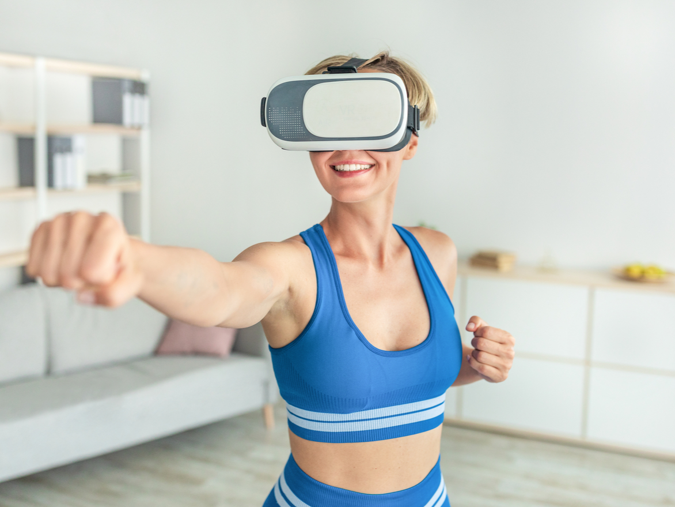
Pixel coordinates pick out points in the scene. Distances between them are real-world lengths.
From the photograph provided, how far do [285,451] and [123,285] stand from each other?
2800mm

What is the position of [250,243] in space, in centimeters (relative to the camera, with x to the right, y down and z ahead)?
(-61, -7, 407)

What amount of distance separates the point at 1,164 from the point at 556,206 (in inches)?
129

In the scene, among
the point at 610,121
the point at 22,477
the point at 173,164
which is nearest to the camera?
the point at 22,477

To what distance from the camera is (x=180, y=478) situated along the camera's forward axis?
280cm

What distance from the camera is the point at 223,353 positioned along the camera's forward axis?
326 cm

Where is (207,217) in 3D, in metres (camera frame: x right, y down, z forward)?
(-0.93, -0.26, 4.15)

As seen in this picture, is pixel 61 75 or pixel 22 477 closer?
pixel 22 477

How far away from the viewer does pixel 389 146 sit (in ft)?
2.16

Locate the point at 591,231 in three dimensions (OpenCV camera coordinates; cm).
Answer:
(150, -13, 344)

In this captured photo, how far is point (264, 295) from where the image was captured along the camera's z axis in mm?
766

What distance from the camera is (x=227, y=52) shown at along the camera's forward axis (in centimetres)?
398

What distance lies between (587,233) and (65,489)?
10.1 ft

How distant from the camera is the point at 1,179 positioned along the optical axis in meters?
3.44

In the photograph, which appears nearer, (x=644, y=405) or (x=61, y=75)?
(x=644, y=405)

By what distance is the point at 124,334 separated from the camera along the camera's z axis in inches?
130

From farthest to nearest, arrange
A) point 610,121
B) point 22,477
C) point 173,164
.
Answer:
point 173,164, point 610,121, point 22,477

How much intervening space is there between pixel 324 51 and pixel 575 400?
2.62 metres

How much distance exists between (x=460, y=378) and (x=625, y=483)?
7.18 feet

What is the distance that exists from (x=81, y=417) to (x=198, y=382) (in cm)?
58

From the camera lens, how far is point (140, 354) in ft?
11.0

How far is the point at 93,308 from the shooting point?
3247mm
